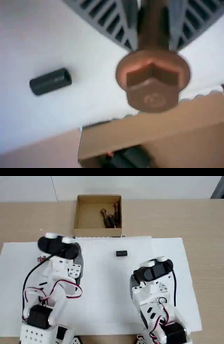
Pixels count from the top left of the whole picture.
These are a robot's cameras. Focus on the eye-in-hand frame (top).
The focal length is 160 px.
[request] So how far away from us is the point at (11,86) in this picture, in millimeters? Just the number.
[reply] 284
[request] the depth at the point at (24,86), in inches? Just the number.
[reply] 11.3
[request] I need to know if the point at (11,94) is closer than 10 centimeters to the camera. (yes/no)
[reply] No.
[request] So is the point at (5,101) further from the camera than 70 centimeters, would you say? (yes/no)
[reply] No.
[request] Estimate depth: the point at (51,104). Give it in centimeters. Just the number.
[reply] 28.5
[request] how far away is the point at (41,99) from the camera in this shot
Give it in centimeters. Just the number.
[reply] 28.9
